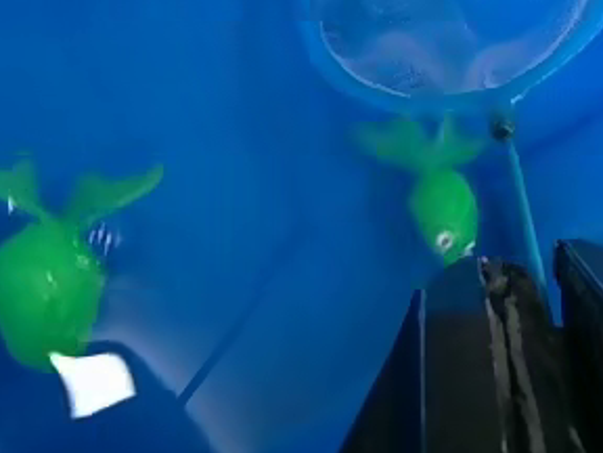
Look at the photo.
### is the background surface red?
No, the background is blue.

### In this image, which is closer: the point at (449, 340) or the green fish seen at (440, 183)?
The point at (449, 340).

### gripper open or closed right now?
Looks mostly closed, with a narrow gap

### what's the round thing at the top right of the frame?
It's a blue ring-shaped rim with a clear, see-through middle.

